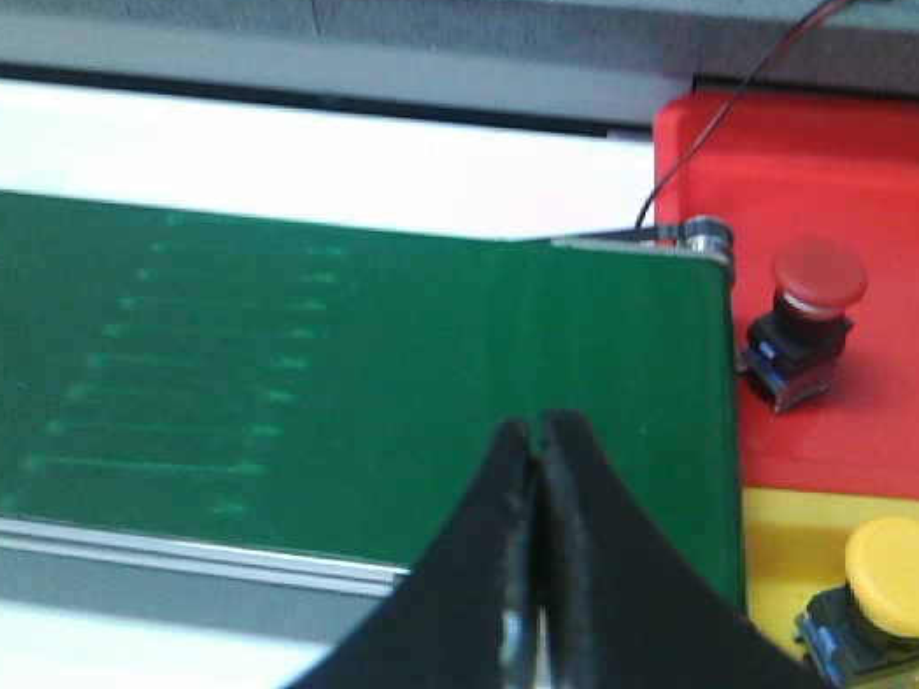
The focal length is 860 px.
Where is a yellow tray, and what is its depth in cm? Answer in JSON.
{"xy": [800, 530], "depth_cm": 33.1}
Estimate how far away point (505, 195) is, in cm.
50.0
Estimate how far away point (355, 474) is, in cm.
29.5
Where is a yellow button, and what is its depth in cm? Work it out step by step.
Pixel: (909, 575)
Endpoints: (910, 519), (910, 637)
Apparent size = 637 − 519 = 118 px
Physical size ≈ 3.5 cm
Depth = focal length × physical size / apparent size = 860 × 3.5 / 118 = 25.5 cm
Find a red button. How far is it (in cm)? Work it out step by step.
Pixel: (819, 272)
Endpoints: (777, 250), (863, 294)
Apparent size = √((863 − 777)² + (294 − 250)²) = 97 px
Physical size ≈ 3.8 cm
Depth = focal length × physical size / apparent size = 860 × 3.8 / 97 = 33.7 cm
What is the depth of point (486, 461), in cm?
10.0
